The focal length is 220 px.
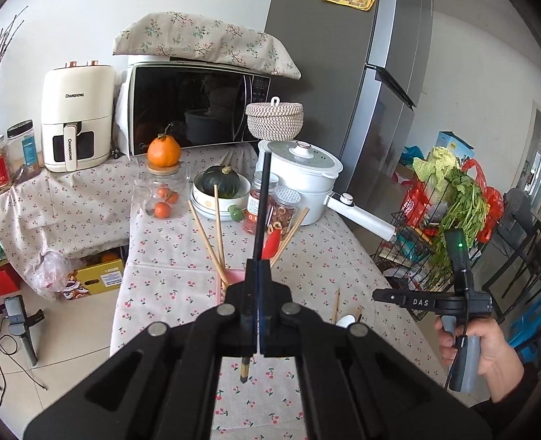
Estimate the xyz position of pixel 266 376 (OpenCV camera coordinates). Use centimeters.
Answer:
(-0.3, 23.8, 27.1)

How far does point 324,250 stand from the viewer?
0.545 metres

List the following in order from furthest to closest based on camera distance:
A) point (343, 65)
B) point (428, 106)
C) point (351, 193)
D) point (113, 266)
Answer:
point (428, 106), point (351, 193), point (343, 65), point (113, 266)

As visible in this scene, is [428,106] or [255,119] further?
[428,106]

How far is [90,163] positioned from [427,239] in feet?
3.163

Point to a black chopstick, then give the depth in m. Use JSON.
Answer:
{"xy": [262, 207], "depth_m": 0.145}

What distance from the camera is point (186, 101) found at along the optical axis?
19.66 inches

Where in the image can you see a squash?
(220, 189)

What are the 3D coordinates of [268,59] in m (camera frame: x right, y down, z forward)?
(0.001, -0.495, 0.547)

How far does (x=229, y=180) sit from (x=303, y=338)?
0.491 m

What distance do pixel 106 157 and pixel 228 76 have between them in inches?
16.88

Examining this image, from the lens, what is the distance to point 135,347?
0.181ft

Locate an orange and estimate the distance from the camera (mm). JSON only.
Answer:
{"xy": [162, 209], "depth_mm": 484}

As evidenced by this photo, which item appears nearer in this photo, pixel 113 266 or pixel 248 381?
pixel 248 381

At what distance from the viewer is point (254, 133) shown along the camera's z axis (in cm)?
59.1

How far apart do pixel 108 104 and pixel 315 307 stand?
719mm

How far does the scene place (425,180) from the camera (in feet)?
1.463

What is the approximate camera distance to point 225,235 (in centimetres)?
51.1

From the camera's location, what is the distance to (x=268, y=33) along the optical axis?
738 mm

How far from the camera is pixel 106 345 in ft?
1.419

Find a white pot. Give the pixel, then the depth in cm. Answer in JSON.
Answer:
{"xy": [302, 175], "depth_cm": 49.0}
